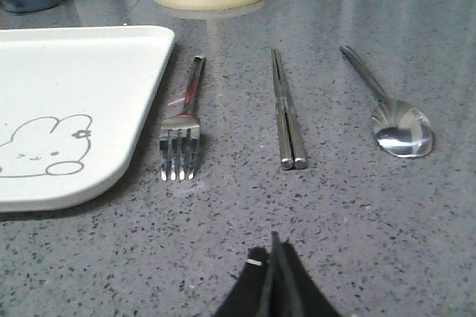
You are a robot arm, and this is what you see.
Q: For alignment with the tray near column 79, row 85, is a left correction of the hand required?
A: Yes
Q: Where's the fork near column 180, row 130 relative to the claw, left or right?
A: Left, I think.
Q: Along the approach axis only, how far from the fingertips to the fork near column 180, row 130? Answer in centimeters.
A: Roughly 14.2 centimeters ahead of the tips.
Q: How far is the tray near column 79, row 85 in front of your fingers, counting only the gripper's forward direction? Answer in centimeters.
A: Still 23.2 centimeters.
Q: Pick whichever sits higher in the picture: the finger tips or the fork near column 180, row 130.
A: In the picture, the fork near column 180, row 130 appears higher than the finger tips.
